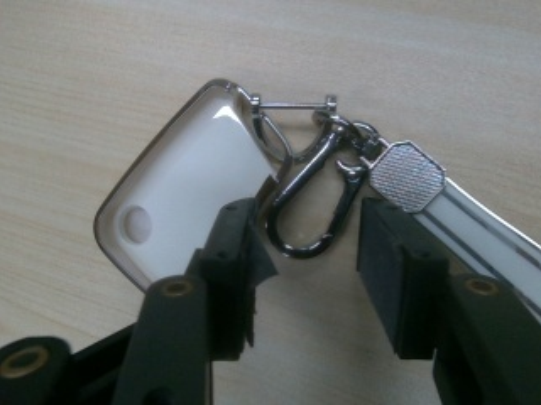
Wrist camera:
distance from camera to the surface at (29, 161): 15 centimetres
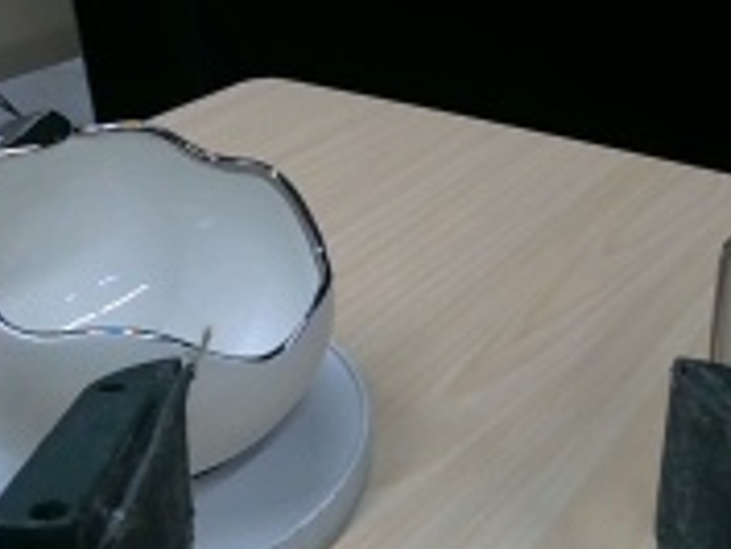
distance from camera to the surface at (324, 402): 33 centimetres
